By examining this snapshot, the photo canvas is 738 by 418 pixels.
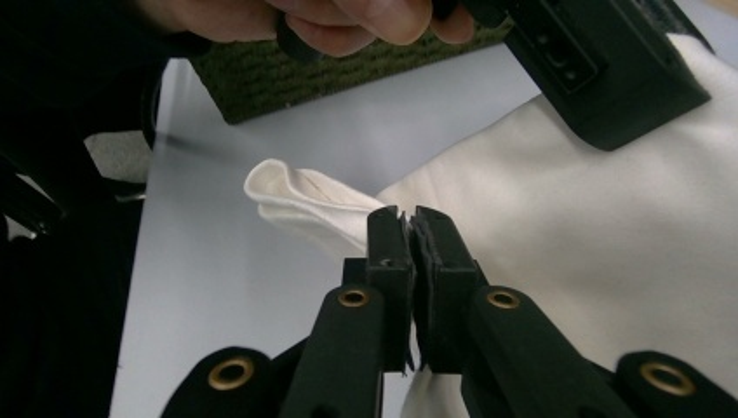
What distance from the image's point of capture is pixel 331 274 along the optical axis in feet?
0.754

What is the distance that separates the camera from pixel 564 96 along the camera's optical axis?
0.251ft

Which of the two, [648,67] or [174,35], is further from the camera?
[174,35]

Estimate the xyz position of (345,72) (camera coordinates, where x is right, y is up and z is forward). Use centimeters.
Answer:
(-2.0, 11.8, 32.6)

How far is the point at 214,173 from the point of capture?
0.306 m

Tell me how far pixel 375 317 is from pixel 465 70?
0.310m

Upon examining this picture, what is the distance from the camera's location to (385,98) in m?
0.325

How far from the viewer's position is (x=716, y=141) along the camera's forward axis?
0.071 meters

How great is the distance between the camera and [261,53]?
0.298 m

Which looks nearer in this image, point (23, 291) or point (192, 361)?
point (192, 361)

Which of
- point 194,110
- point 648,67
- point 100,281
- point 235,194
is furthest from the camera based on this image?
point 194,110

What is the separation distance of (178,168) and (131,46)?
6.04 inches

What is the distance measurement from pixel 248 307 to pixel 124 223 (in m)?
0.221

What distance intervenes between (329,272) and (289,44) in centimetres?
12.9

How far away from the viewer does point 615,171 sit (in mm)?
79

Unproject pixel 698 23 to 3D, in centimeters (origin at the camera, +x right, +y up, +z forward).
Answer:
(27.4, 15.4, 31.3)

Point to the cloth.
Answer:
[608,216]

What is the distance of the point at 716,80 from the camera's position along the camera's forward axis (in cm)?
7.6
